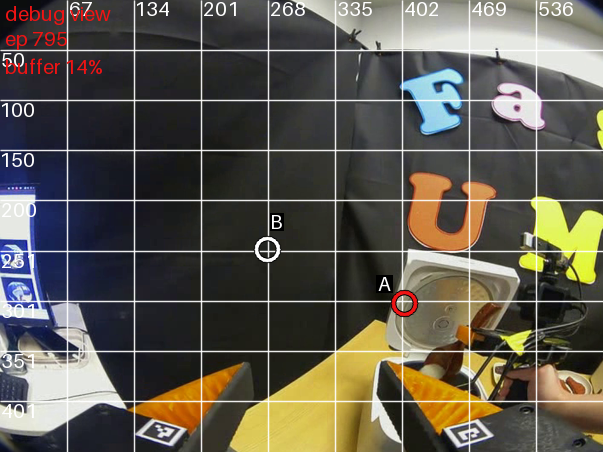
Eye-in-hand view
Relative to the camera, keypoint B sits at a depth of 80.5 cm.
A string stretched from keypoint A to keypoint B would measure 48.0 cm.
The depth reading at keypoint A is 41.9 cm.
